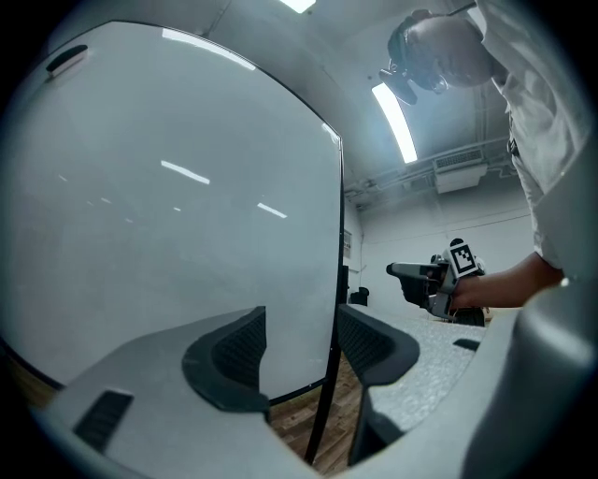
The difference in camera distance, pixel <423, 205> minus pixel <218, 170>, is 7.4ft.
From the viewpoint of this photo, pixel <424, 255> is 7.4ft away.
Between pixel <272, 166> and pixel <364, 252>, the nearer to the camera turns out to be pixel <272, 166>.
Looking through the camera, pixel <247, 130> is about 0.8ft away.
From the viewpoint of this photo, pixel <347, 196> is 10.5ft away.
distance from pixel <347, 196> to pixel <424, 255> is roughly 6.9ft
Pixel <423, 205> and pixel <247, 130> sit about 11.8ft from each other.
